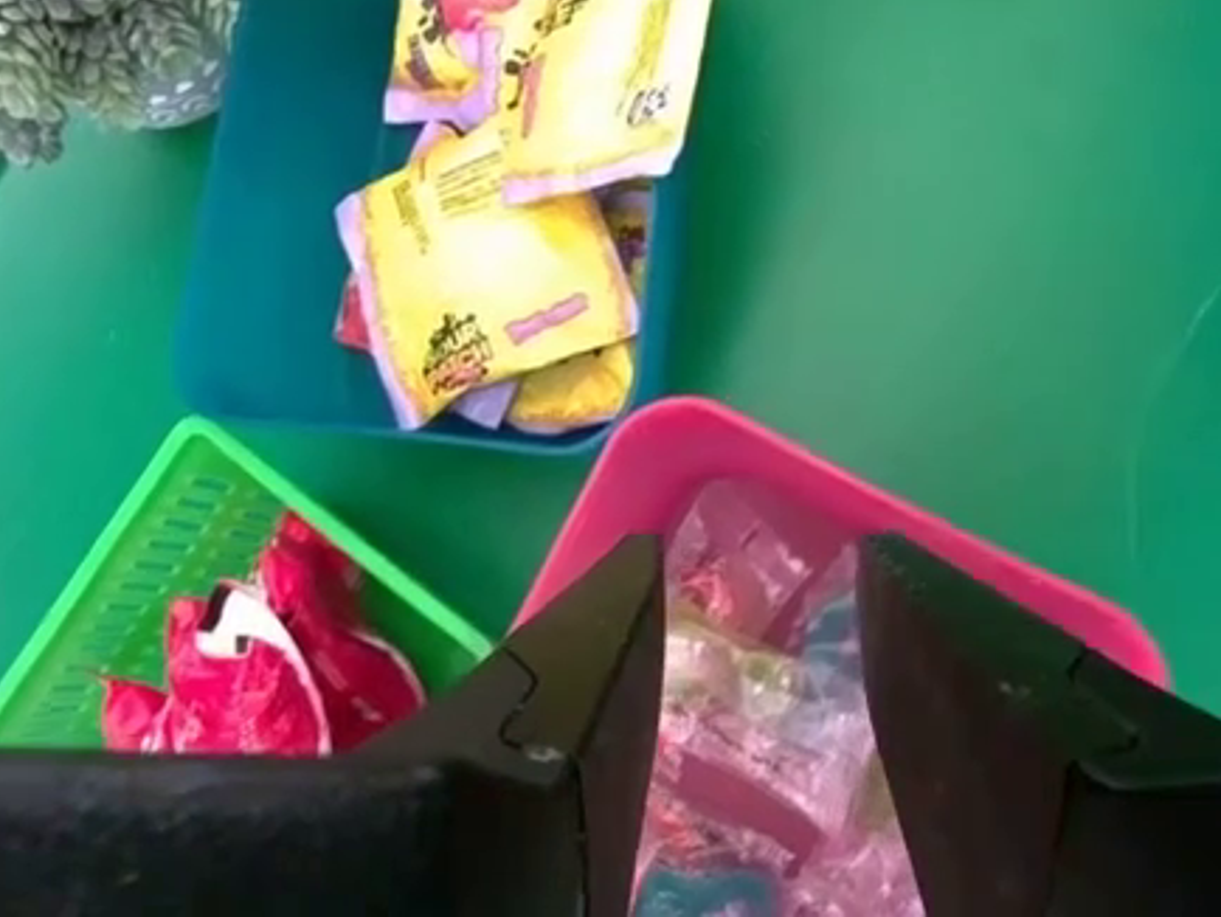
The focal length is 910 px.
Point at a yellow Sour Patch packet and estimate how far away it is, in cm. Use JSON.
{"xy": [496, 285], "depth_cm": 26.1}
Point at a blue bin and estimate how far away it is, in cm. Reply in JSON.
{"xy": [308, 144], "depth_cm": 27.7}
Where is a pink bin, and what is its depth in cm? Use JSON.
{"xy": [687, 443], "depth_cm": 21.9}
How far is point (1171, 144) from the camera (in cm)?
25.8
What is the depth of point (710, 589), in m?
0.25
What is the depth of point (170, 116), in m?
0.30
